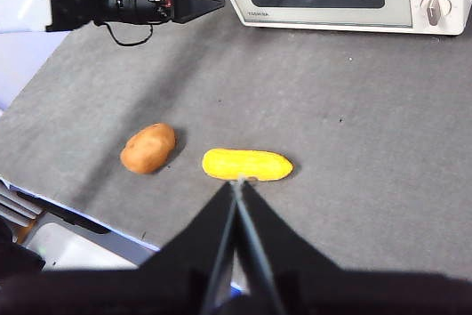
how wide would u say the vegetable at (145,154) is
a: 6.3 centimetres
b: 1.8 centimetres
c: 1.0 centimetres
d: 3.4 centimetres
a
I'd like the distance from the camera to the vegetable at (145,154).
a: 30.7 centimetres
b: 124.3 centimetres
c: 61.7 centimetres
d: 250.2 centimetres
c
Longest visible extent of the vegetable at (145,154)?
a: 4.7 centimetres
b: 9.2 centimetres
b
